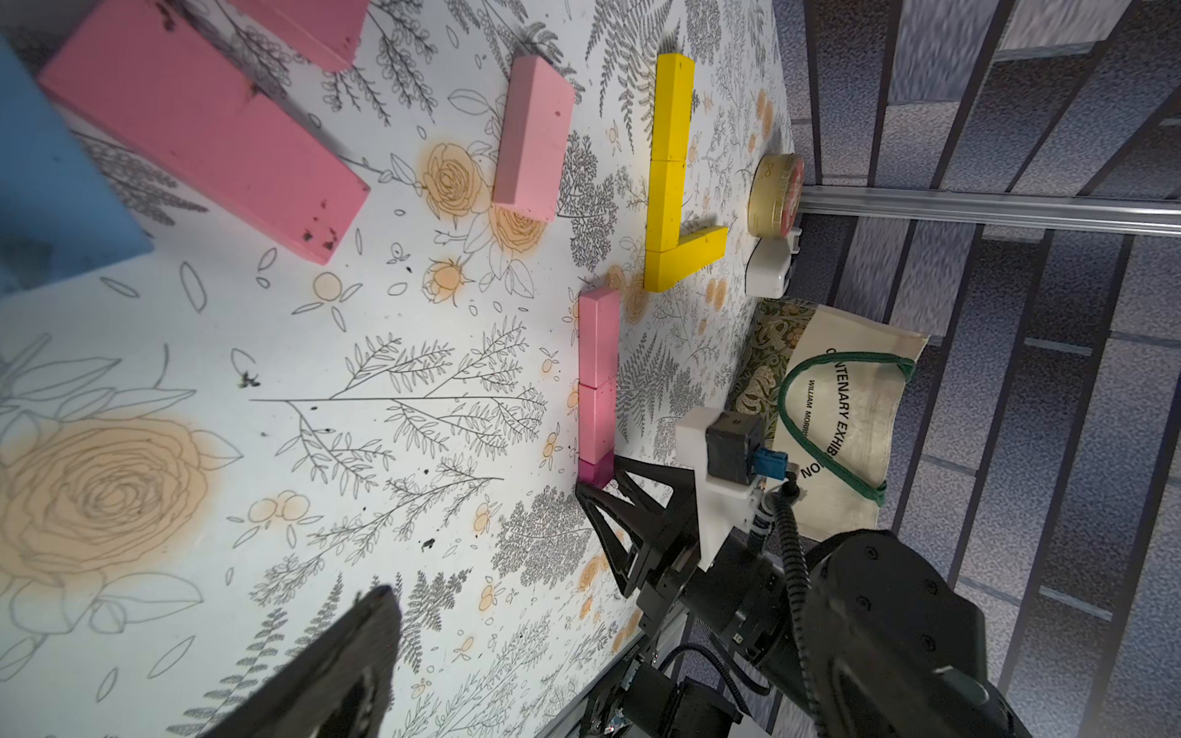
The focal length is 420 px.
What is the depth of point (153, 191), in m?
0.106
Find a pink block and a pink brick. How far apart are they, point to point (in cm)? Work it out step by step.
Pink block: at (137, 72), depth ≈ 9.1 cm
Pink brick: at (600, 301), depth ≈ 26.4 cm
Difference across the image ≈ 10.6 cm
Depth difference = 26.4 - 9.1 = 17.3 cm
Straight-line distance = sqrt(difference across the image^2 + depth difference^2) = sqrt(10.6^2 + 17.3^2) = 20.3 cm
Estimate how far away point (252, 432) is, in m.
0.136
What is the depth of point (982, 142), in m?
0.571
